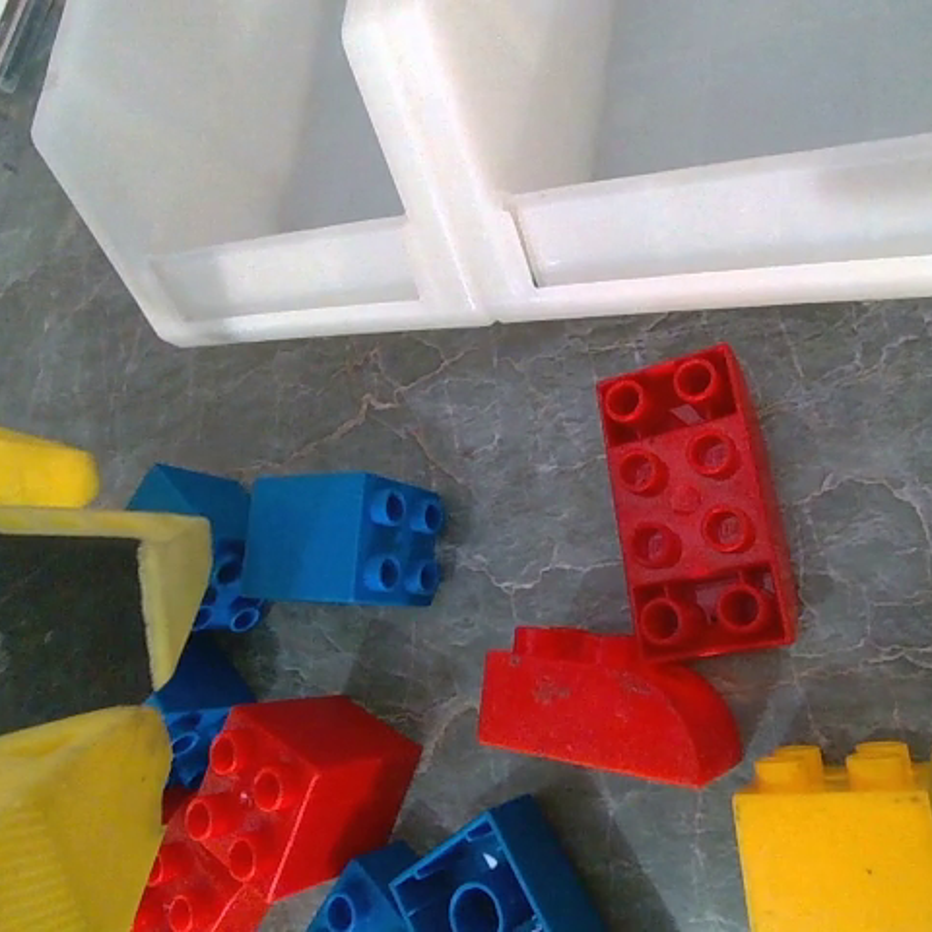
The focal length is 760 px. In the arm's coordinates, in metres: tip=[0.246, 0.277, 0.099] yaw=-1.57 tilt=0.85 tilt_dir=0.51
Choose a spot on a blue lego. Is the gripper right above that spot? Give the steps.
Blue lego: at (344, 538)
Spot straight below the gripper: (699, 716)
Offset right in the picture ≈ -0.083 m
Offset up in the picture ≈ 0.039 m
Picture right, in the arm's axes = (cos(yaw), sin(yaw)) = (cos(-1.57), sin(-1.57)) = (0.001, -1.000)
Picture up, in the arm's axes = (-sin(yaw), cos(yaw)) = (1.000, 0.001)
Move = offset right * picture right + offset up * picture up = -0.083 * (0.001, -1.000) + 0.039 * (1.000, 0.001) = (0.039, 0.083) m
New position = tip + move = (0.246, 0.277) + (0.039, 0.083) = (0.285, 0.360) m
Distance to move = sqrt(0.039^2 + 0.083^2) = 0.092 m
Lined up (within 0.02 m)? 0.092 >= 0.02, so no
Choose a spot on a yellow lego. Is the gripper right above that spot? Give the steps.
Yellow lego: at (841, 855)
Spot straight below the gripper: (699, 716)
Offset right in the picture ≈ 0.024 m
Offset up in the picture ≈ -0.020 m
Picture right, in the arm's axes = (cos(yaw), sin(yaw)) = (cos(-1.57), sin(-1.57)) = (0.001, -1.000)
Picture up, in the arm's axes = (-sin(yaw), cos(yaw)) = (1.000, 0.001)
Move = offset right * picture right + offset up * picture up = 0.024 * (0.001, -1.000) + (-0.020) * (1.000, 0.001) = (-0.020, -0.024) m
New position = tip + move = (0.246, 0.277) + (-0.020, -0.024) = (0.226, 0.253) m
Distance to move = sqrt((-0.020)^2 + (-0.024)^2) = 0.031 m
Lined up (within 0.02 m)? 0.031 >= 0.02, so no
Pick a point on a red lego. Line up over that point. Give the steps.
Red lego: at (573, 698)
Spot straight below the gripper: (699, 716)
Offset right in the picture ≈ -0.023 m
Offset up in the picture ≈ 0.003 m
Picture right, in the arm's axes = (cos(yaw), sin(yaw)) = (cos(-1.57), sin(-1.57)) = (0.001, -1.000)
Picture up, in the arm's axes = (-sin(yaw), cos(yaw)) = (1.000, 0.001)
Move = offset right * picture right + offset up * picture up = -0.023 * (0.001, -1.000) + 0.003 * (1.000, 0.001) = (0.003, 0.023) m
New position = tip + move = (0.246, 0.277) + (0.003, 0.023) = (0.249, 0.300) m
Distance to move = sqrt(0.003^2 + 0.023^2) = 0.023 m
Lined up to begin with (within 0.02 m)? 0.023 >= 0.02, so no
